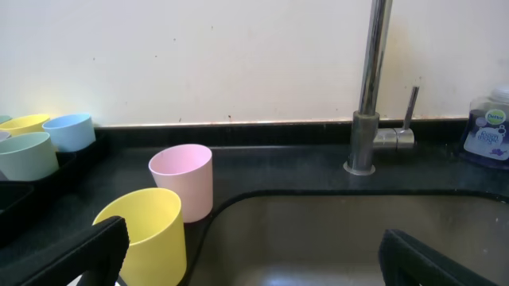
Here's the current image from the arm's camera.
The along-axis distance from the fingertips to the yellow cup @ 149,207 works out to 135 millimetres.
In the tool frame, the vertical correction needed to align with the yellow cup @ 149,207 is 108 millimetres down.
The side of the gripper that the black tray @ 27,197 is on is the left.
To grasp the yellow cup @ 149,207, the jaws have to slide left.
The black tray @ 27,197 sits 349 millimetres from the camera.
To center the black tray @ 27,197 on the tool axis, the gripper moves 309 millimetres left and 151 millimetres down.
